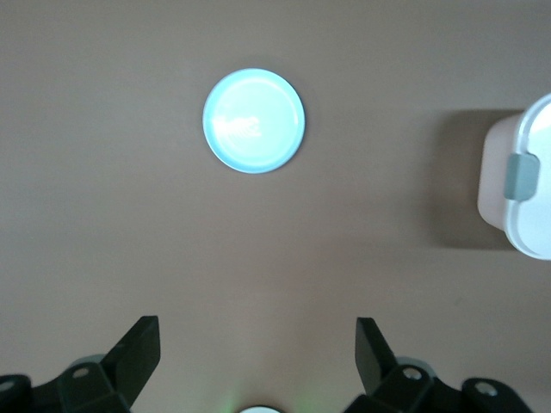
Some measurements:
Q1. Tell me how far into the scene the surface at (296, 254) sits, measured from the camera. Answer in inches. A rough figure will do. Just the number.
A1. 26

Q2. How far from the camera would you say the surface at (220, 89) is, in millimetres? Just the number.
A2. 606

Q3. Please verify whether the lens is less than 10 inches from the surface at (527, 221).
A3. Nope

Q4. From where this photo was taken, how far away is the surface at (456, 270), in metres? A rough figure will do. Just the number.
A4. 0.64

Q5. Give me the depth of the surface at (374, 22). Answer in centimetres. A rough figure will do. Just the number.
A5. 58

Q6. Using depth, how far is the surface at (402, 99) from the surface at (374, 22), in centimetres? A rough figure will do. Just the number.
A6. 14

